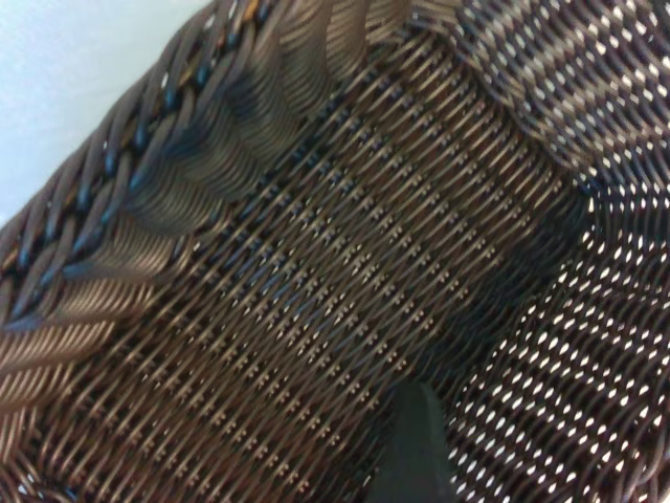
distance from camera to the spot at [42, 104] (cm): 20.8
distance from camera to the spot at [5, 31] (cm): 20.1
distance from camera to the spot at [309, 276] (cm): 23.7
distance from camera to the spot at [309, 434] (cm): 24.6
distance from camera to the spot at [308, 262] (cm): 23.6
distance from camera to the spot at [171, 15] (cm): 21.2
